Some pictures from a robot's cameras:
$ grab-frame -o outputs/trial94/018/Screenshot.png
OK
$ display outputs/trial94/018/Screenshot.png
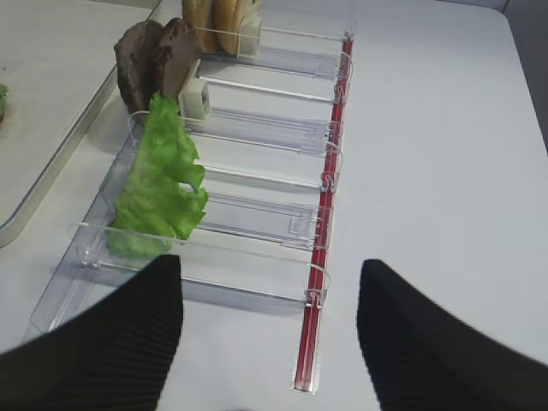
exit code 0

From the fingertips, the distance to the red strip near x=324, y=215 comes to 0.225 metres.
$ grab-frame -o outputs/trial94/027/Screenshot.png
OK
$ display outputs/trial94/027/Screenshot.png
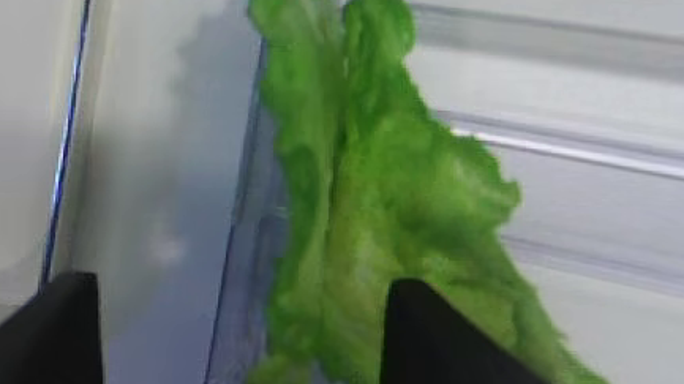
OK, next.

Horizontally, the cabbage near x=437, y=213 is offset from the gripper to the right.
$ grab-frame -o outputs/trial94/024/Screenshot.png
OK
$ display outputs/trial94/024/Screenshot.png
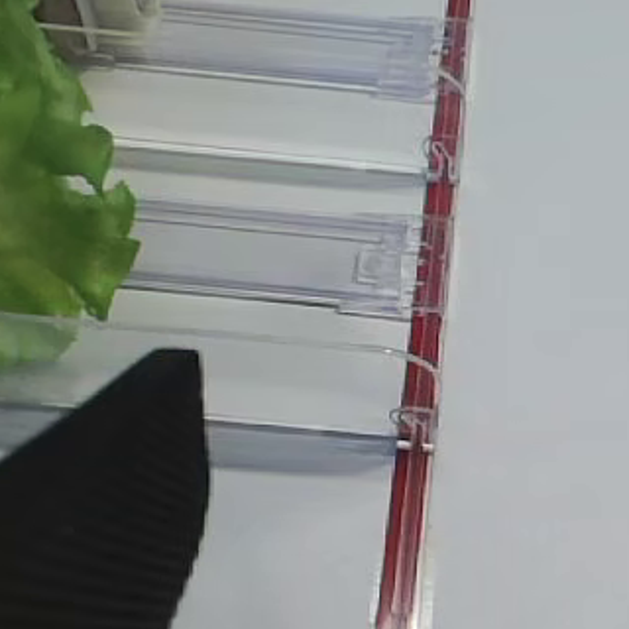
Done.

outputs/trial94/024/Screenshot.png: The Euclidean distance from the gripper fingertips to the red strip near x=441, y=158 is 0.246 metres.
